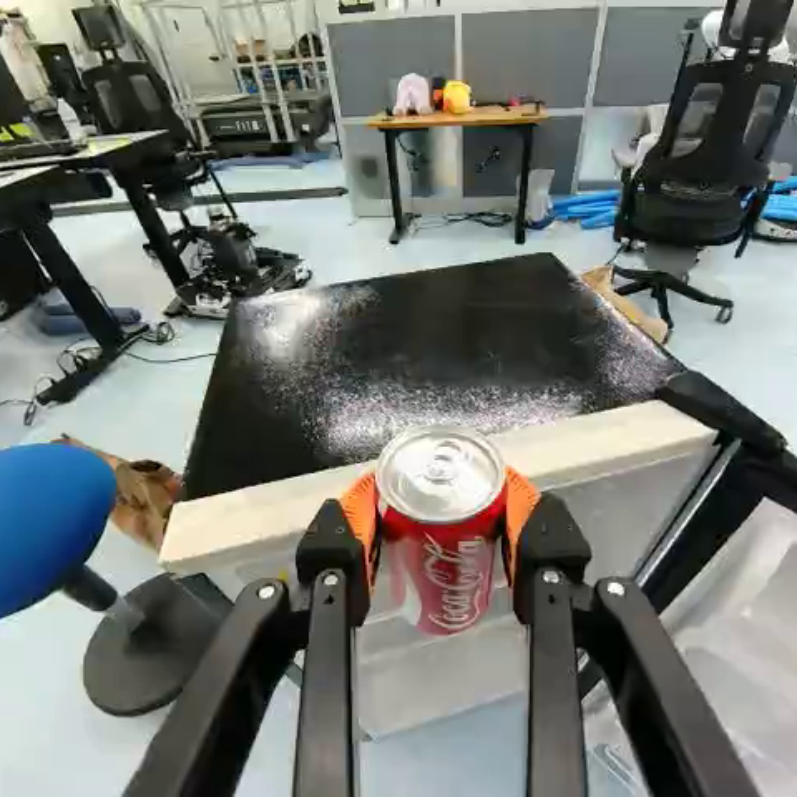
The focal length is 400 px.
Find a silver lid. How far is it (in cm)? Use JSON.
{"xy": [442, 474], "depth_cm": 16.8}
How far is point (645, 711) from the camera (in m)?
0.095
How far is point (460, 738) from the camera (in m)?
0.801
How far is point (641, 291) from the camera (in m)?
2.056
